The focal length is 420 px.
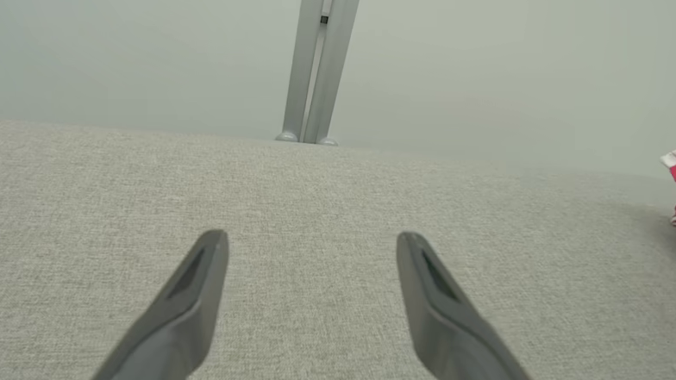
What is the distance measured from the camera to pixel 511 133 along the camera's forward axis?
801 millimetres

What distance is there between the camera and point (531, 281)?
273 mm

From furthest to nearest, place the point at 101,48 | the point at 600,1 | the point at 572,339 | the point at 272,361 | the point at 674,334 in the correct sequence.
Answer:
1. the point at 600,1
2. the point at 101,48
3. the point at 674,334
4. the point at 572,339
5. the point at 272,361

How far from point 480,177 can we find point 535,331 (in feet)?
0.655

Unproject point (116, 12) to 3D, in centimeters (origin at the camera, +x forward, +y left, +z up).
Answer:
(55.5, 29.7, 24.0)

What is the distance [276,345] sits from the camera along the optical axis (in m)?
0.187

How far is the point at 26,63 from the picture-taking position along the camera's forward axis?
55.6 centimetres

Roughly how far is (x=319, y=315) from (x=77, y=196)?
167 millimetres

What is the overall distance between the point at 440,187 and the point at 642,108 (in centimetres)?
69.6

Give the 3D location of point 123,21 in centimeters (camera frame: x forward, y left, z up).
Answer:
(56.3, 29.2, 23.1)

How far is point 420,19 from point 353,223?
47.3cm

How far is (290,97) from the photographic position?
67.7 centimetres

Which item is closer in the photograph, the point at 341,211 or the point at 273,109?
the point at 341,211

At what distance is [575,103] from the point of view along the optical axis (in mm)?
798

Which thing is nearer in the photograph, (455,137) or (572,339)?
(572,339)

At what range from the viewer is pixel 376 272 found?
0.245 metres

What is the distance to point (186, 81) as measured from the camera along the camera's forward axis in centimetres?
62.5

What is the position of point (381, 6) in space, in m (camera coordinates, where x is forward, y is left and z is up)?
(0.629, -0.061, 0.262)

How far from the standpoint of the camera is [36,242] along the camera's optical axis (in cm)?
20.5

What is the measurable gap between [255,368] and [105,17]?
0.564m

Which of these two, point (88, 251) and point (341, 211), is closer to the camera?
point (88, 251)

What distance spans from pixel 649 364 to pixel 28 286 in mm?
327

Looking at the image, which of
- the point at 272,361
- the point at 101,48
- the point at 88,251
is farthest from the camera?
the point at 101,48
